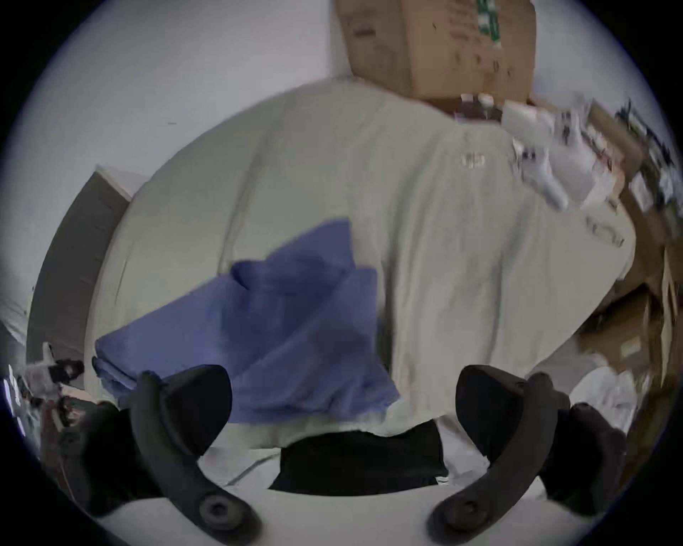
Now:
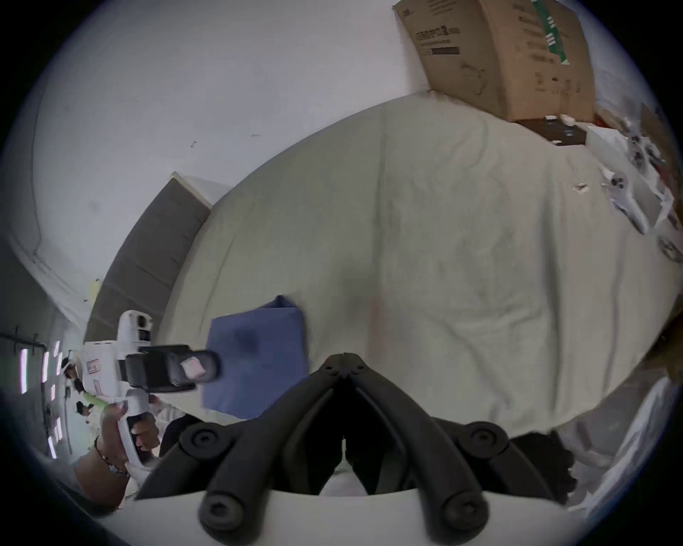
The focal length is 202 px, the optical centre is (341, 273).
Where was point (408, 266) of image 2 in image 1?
[246, 249]
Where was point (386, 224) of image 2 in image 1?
[241, 209]
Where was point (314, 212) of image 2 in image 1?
[195, 202]
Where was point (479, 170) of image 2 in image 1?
[348, 147]
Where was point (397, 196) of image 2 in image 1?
[259, 180]
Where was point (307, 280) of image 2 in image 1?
[176, 269]
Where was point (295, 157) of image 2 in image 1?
[202, 145]
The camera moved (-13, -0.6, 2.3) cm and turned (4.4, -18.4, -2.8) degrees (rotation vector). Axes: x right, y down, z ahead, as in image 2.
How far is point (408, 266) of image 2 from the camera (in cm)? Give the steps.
Same point in image 1: (246, 249)
Lens distortion: too large to triangulate
Estimated depth ≈ 26.1 cm
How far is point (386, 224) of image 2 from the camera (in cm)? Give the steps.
Same point in image 1: (241, 209)
Lens distortion: too large to triangulate
Estimated depth ≈ 31.7 cm
